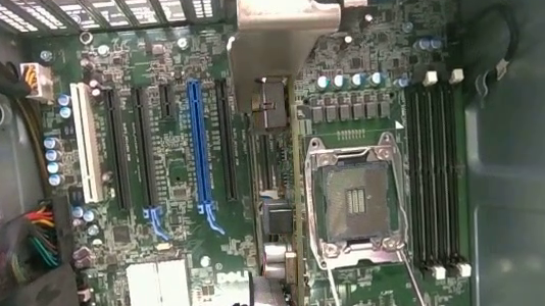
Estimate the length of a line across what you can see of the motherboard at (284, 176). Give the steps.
Actual size ≈ 30.6 cm
Endpoints: (67, 195), (464, 161)
Size in the image = √((464 - 67)² + (195 - 161)²) = 398 px
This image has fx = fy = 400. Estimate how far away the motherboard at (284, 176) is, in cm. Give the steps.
Depth = focal length × actual size / size in the image = 400 × 30.6 / 398 = 30.8 cm
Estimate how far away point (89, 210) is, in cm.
29.9
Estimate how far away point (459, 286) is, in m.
0.32
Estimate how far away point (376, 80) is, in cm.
29.7
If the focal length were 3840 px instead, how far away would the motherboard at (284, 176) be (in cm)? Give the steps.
Depth = focal length × actual size / size in the image = 3840 × 30.6 / 398 = 295.2 cm
